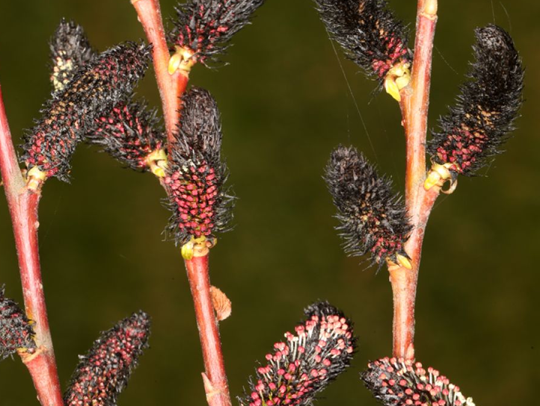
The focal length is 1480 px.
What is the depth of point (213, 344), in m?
0.260
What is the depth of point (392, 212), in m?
0.251
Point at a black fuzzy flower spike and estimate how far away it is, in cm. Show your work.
Position in the image: (198, 176)
Edges: (197, 255), (198, 87)
Size in the image = √((198 − 197)² + (255 − 87)²) = 168 px
Actual size ≈ 2.8 cm
Depth = focal length × actual size / size in the image = 1480 × 2.8 / 168 = 24.7 cm
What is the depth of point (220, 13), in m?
0.254
